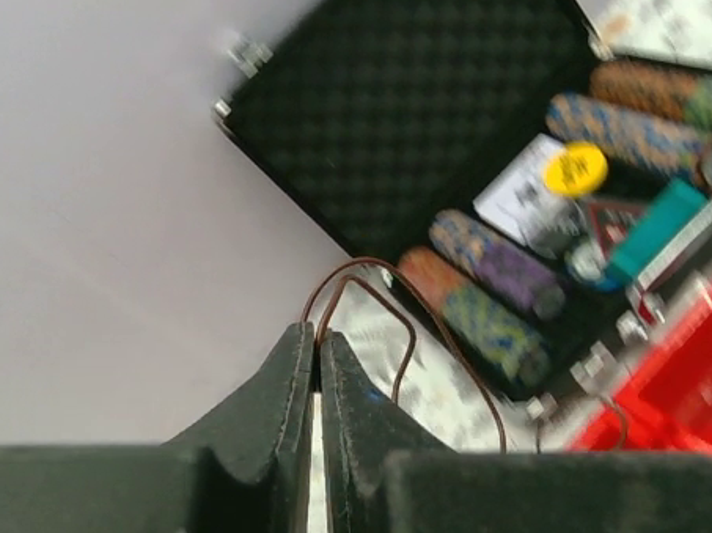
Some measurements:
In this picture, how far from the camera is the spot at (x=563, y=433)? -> About 42.2 centimetres from the camera.
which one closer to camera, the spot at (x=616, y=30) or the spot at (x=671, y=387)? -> The spot at (x=671, y=387), it seems.
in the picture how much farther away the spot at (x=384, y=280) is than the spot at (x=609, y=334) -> by 17.0 centimetres
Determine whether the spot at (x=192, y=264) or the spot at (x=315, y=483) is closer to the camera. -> It's the spot at (x=315, y=483).
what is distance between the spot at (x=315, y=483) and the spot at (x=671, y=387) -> That's roughly 30.1 centimetres.
